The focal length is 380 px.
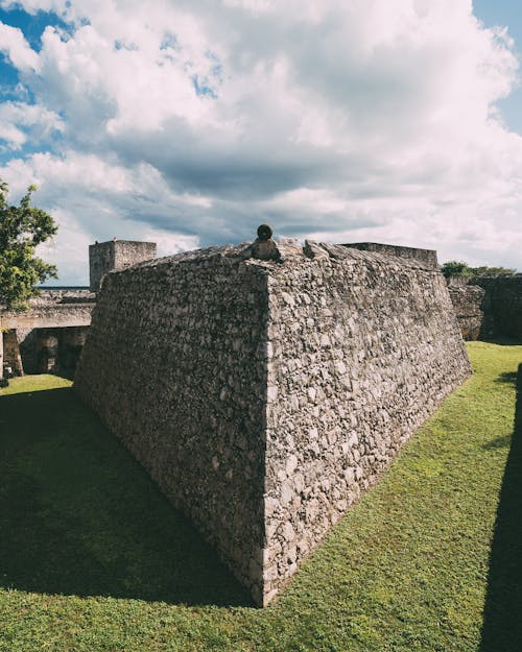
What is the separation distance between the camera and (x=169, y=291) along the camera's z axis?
7402 millimetres

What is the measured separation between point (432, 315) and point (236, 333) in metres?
7.94

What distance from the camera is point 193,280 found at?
657 cm

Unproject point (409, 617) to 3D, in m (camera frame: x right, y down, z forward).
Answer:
(1.64, 3.21, 4.23)

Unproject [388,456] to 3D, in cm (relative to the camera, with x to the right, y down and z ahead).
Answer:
(238, 243, 717)

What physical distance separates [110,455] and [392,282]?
23.9 ft

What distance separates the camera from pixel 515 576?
4.69 metres

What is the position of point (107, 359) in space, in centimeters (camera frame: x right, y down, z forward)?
(-404, 88, 1010)

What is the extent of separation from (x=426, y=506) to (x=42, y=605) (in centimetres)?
538

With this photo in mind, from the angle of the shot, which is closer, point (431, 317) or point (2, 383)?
point (431, 317)

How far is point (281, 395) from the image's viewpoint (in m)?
4.88

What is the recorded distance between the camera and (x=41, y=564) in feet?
16.4

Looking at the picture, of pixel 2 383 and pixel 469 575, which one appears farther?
pixel 2 383

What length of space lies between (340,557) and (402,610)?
35.7 inches

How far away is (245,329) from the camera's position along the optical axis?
513cm

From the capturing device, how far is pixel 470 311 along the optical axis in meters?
18.7

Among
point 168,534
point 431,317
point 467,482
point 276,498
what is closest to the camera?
point 276,498

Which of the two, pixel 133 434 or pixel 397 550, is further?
pixel 133 434

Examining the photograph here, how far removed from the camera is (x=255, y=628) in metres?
4.09

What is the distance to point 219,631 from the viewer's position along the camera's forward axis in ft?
13.3

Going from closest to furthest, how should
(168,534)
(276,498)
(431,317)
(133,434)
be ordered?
(276,498) → (168,534) → (133,434) → (431,317)

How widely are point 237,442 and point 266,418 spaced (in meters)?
0.65

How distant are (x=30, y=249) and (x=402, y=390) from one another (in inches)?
577
